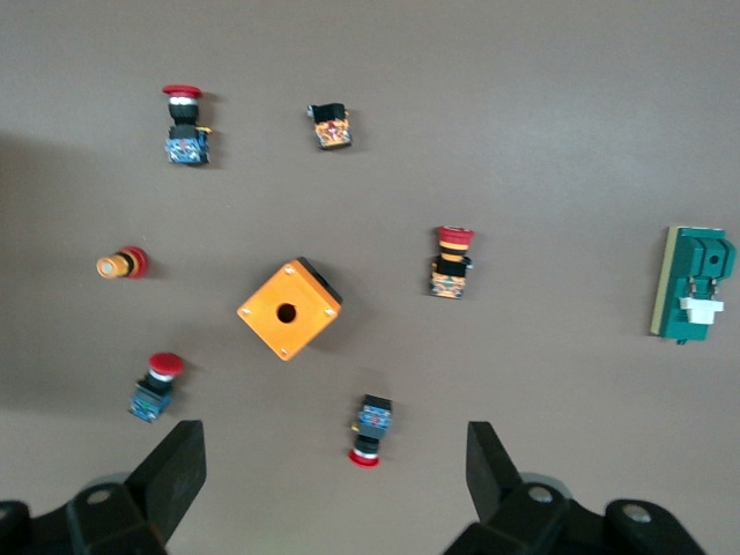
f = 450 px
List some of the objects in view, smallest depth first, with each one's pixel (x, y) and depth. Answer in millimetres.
- green plastic device: [695, 261]; 443 mm
- small toy figure: [331, 123]; 452 mm
- small toy figure: [186, 143]; 464 mm
- small toy figure: [448, 280]; 477 mm
- small toy figure: [130, 261]; 496 mm
- small toy figure: [374, 421]; 512 mm
- small toy figure: [152, 397]; 521 mm

